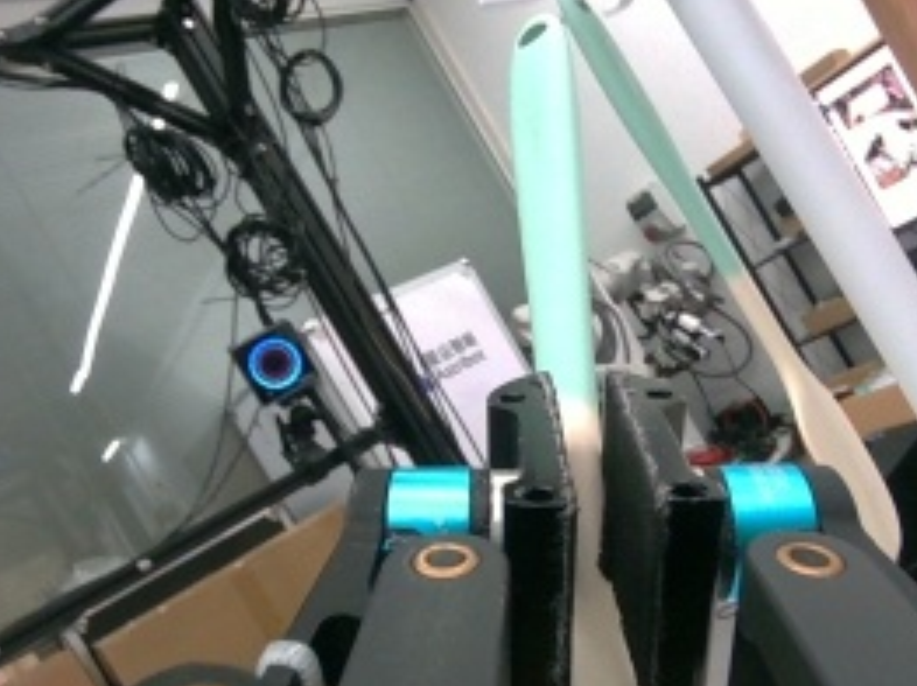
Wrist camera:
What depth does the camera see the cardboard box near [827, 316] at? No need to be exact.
304cm.
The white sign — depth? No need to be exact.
Its depth is about 259cm.
